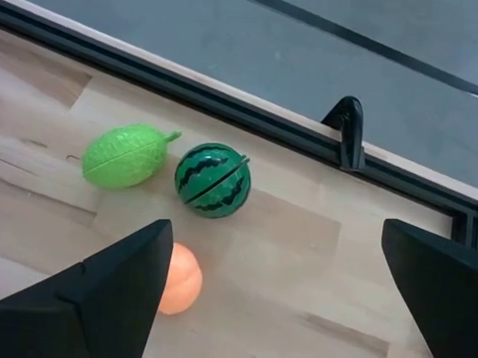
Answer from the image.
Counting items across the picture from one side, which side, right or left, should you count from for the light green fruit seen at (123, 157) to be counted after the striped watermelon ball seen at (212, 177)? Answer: Right.
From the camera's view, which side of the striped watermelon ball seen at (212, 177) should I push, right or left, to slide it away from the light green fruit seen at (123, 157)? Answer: Left.
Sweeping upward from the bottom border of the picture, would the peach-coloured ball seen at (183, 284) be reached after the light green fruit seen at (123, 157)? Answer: No.
